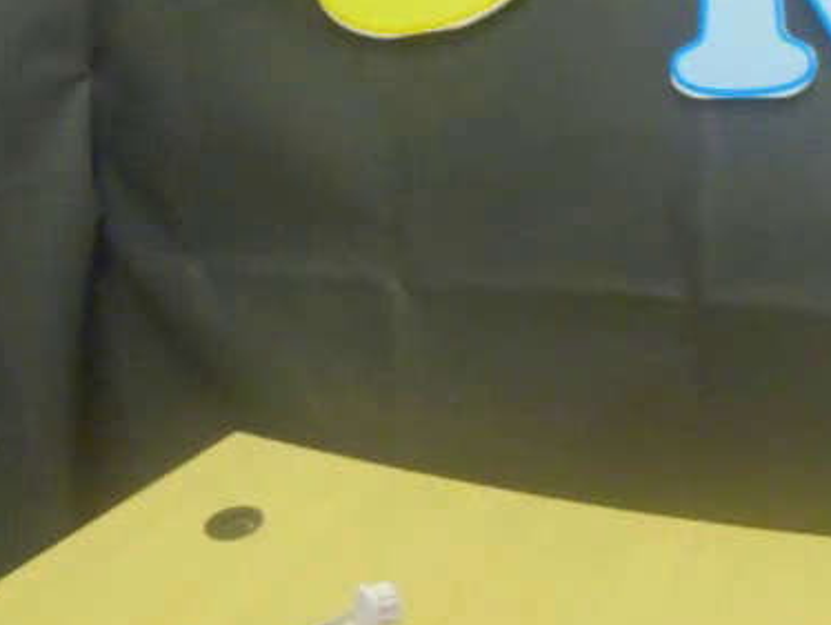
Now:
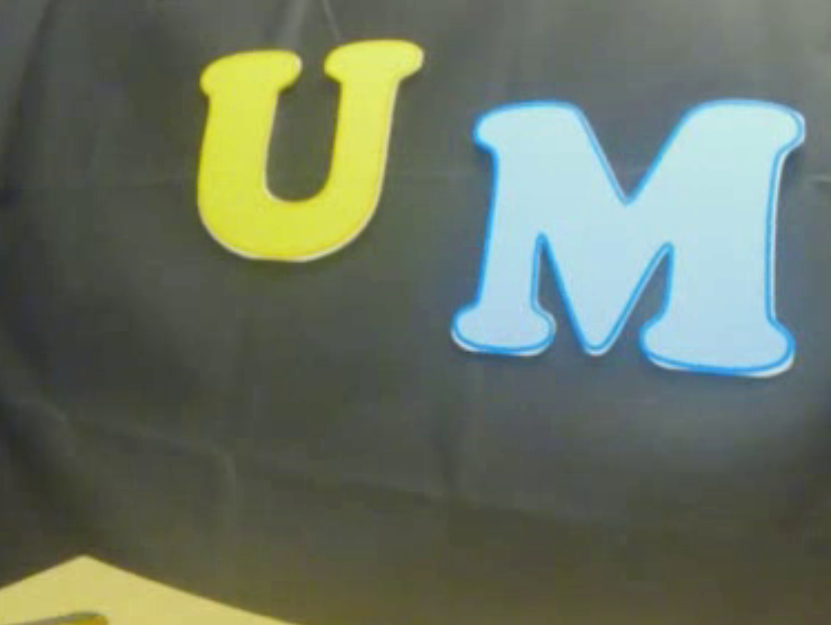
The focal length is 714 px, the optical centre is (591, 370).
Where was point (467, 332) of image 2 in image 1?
[693, 75]
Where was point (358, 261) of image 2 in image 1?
[532, 17]
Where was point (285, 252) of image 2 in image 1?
[437, 20]
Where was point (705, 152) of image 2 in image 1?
out of view
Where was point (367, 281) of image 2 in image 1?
[543, 51]
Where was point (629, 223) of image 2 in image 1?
out of view
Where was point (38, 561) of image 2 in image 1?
[190, 444]
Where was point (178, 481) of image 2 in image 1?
[343, 325]
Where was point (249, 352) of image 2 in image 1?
[412, 151]
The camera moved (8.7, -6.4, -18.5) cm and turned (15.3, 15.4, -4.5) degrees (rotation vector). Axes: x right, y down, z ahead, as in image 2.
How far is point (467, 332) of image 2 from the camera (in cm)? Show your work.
Match in image 1: (693, 75)
Lens distortion: too large to triangulate
Estimated depth ≈ 76.8 cm
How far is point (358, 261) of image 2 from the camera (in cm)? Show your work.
Match in image 1: (532, 17)
Lens distortion: too large to triangulate
Estimated depth ≈ 79.1 cm
